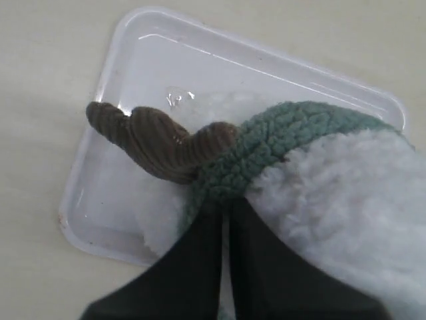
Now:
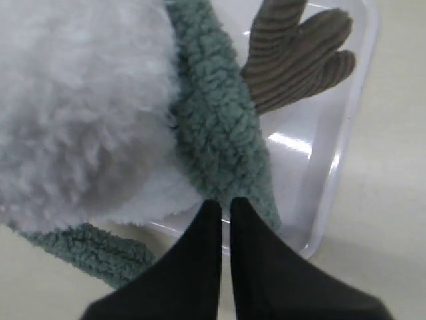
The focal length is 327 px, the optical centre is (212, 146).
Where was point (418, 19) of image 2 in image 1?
[422, 125]
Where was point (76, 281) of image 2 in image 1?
out of view
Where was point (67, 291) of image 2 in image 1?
out of view
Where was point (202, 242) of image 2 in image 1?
on the gripper
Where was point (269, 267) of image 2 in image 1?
on the gripper
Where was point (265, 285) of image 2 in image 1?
on the gripper
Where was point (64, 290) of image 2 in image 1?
out of view
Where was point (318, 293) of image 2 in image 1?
on the gripper
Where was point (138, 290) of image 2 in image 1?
on the gripper
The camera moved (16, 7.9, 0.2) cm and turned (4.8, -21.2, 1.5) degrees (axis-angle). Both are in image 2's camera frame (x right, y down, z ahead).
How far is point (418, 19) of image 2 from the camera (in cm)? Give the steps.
Same point in image 1: (422, 125)
Lens distortion: small
With the camera's turn undone = (422, 125) rotated by (-4.8, 21.2, -1.5) degrees = (658, 140)
Disparity in x = 658 - 418 = 240 px
Pixels from centre = 658 - 212 = 446 px
Depth = (focal length * move right - pixels from centre * move ahead) / disparity = (327 * 16 - 446 * 0.2) / 240 = (5232 - 89.2) / 240 = 5142.8 / 240 = 21.4 cm
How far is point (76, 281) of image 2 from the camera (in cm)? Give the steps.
Same point in image 1: out of view, so can't triangulate
Depth by eye ~ 25.0 cm
